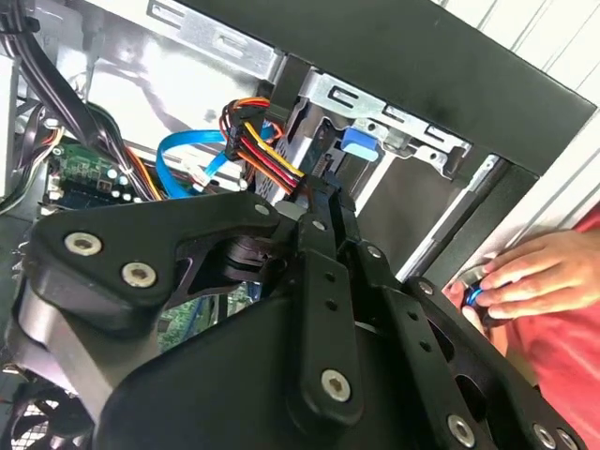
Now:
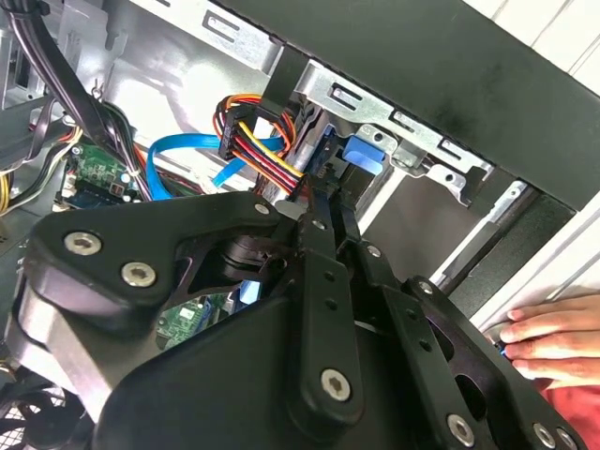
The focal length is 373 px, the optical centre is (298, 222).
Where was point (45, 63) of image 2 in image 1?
[41, 79]
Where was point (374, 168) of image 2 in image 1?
[368, 155]
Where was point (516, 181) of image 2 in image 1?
[489, 155]
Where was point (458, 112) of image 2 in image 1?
[442, 104]
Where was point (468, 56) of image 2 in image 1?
[449, 55]
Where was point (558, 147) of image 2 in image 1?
[524, 125]
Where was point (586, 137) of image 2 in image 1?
[546, 115]
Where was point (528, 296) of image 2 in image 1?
[495, 239]
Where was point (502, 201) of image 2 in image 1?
[479, 172]
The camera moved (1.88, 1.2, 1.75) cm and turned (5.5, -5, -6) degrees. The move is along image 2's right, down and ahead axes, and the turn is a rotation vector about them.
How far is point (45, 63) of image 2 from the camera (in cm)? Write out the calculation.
Match in image 1: (41, 79)
Lens distortion: small
With the camera's turn undone = (41, 79) rotated by (-5.5, 5, 6) degrees = (107, 103)
Parallax in x = 107 - 45 = 62 px
Pixels from centre = 107 - 298 = -191 px
Depth = (focal length * move right - pixels from centre * move ahead) / parallax = (373 * 1.88 - (-191) * 1.75) / 62 = (701.24 - (-334.25)) / 62 = 1035.49 / 62 = 16.7 cm
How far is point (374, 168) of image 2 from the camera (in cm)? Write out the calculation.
Match in image 1: (368, 155)
Lens distortion: small
With the camera's turn undone = (368, 155) rotated by (-5.5, 5, 6) degrees = (406, 200)
Parallax in x = 406 - 374 = 32 px
Pixels from centre = 406 - 298 = 108 px
Depth = (focal length * move right - pixels from centre * move ahead) / parallax = (373 * 1.88 - 108 * 1.75) / 32 = (701.24 - 189) / 32 = 512.24 / 32 = 16.0 cm
